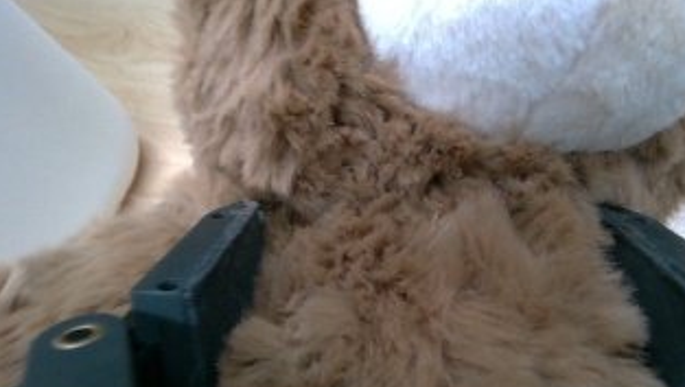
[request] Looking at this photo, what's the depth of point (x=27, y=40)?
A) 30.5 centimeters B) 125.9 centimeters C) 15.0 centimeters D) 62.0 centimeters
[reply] C
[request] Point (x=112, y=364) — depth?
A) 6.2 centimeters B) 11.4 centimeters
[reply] A
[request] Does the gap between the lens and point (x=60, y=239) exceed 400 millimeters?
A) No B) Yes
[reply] A
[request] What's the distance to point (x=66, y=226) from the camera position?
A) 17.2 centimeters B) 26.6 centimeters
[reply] A
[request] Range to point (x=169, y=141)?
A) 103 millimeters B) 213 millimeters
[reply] B
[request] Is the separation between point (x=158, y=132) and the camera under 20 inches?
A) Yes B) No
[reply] A
